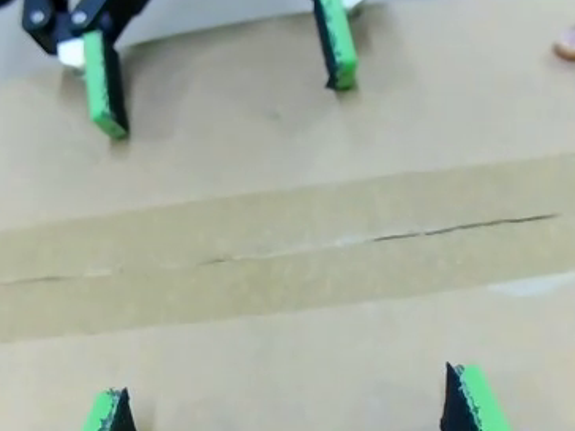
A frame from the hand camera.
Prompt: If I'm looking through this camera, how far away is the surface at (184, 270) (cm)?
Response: 18.4 cm

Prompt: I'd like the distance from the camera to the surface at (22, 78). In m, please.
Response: 0.260 m

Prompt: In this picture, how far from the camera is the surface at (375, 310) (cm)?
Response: 16.7 cm

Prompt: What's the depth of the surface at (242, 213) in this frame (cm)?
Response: 19.4 cm

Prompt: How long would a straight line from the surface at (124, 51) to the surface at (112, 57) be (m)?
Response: 0.044 m

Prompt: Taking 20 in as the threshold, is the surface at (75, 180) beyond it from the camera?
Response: no

